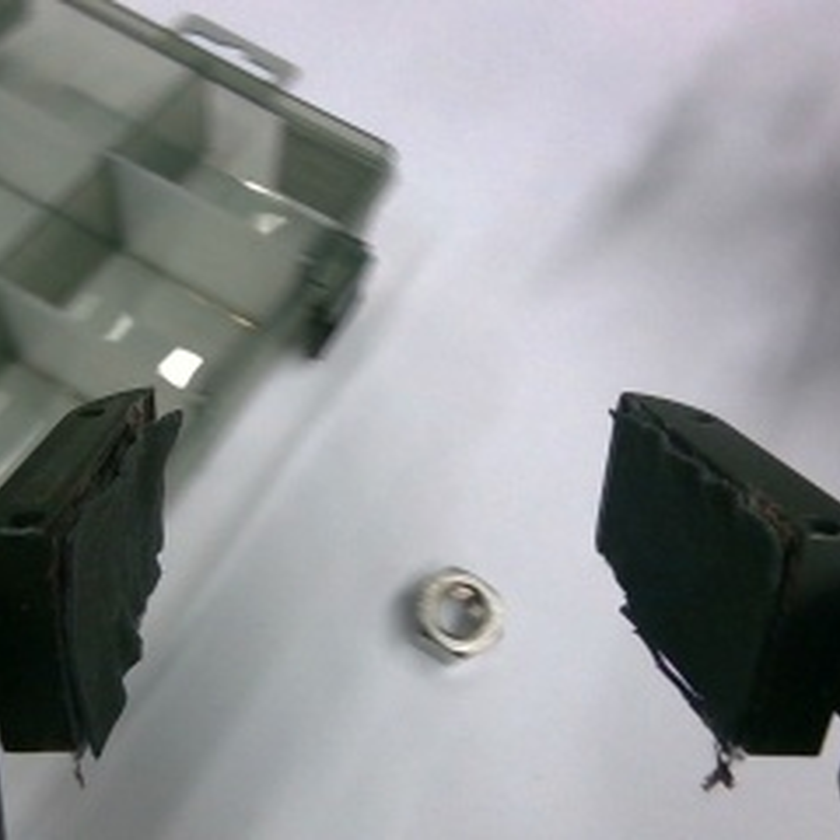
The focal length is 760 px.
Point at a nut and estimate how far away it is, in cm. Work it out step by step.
Pixel: (456, 614)
Opposite edges: (423, 581), (487, 645)
Span in pixels = √((487 - 423)² + (645 - 581)²) = 91 px
Physical span ≈ 2.2 cm
Depth = focal length · physical span / span in pixels = 760 · 2.2 / 91 = 18.4 cm
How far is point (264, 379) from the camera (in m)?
0.225
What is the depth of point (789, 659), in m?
0.071
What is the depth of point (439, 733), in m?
0.189
